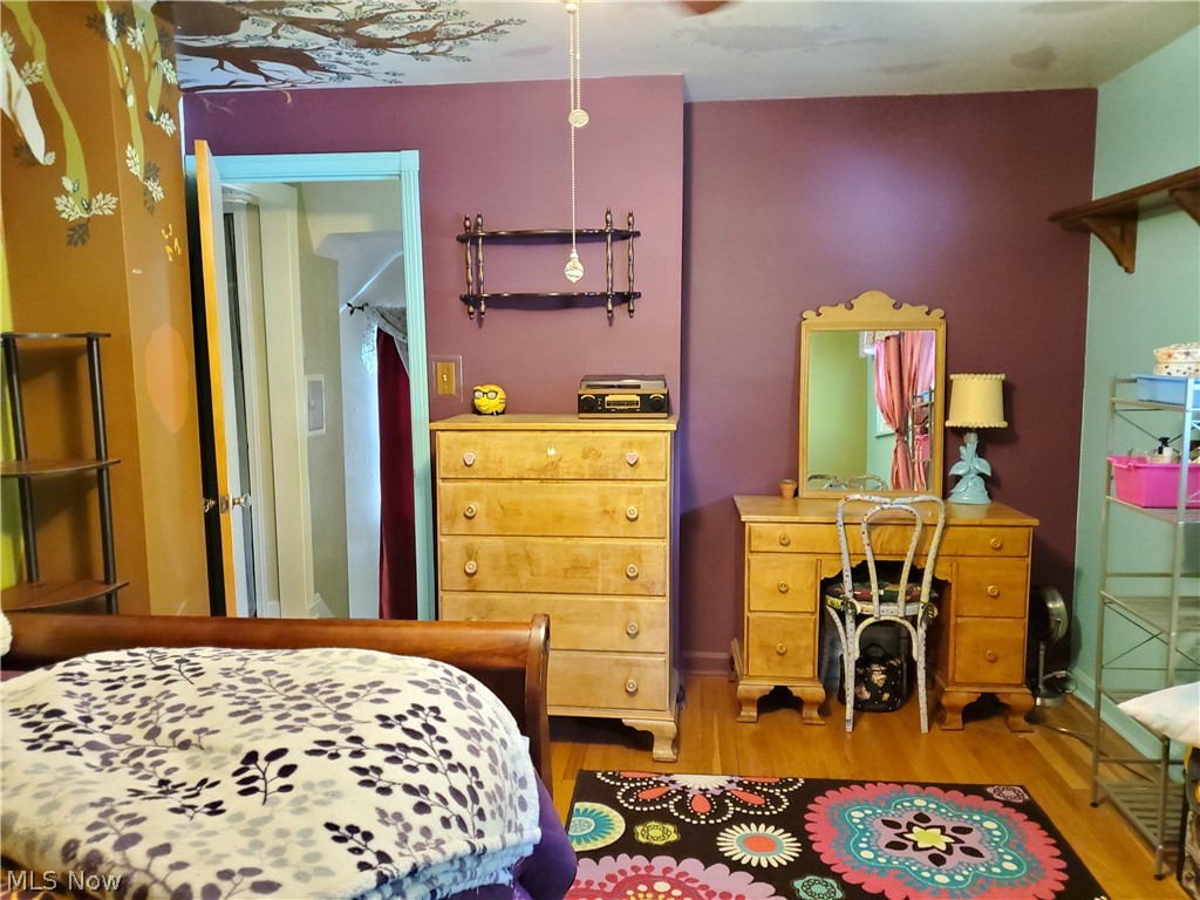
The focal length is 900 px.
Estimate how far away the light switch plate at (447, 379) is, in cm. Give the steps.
Opposite edges: (447, 356), (447, 397)
Actual size ≈ 15.6 cm
Size in the image = 397 - 356 = 41 px
Depth = focal length × actual size / size in the image = 900 × 15.6 / 41 = 342.4 cm
